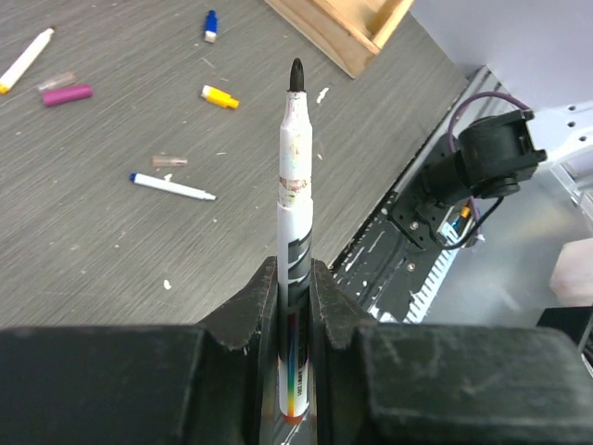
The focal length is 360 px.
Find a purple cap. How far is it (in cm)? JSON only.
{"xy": [68, 95], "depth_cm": 33.8}
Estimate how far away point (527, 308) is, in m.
0.55
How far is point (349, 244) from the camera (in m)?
0.45
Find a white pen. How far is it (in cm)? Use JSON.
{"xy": [295, 176], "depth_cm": 9.2}
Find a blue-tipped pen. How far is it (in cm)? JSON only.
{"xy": [173, 188], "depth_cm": 36.0}
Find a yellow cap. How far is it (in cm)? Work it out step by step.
Pixel: (220, 96)
Edges: (202, 90), (238, 106)
Apparent size = sqrt((238 - 202)^2 + (106 - 90)^2) = 39 px
Actual size: about 4.2 cm
Distance from the camera = focal length * actual size / apparent size = 360 * 4.2 / 39 = 38.8 cm
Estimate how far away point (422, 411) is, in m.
0.03
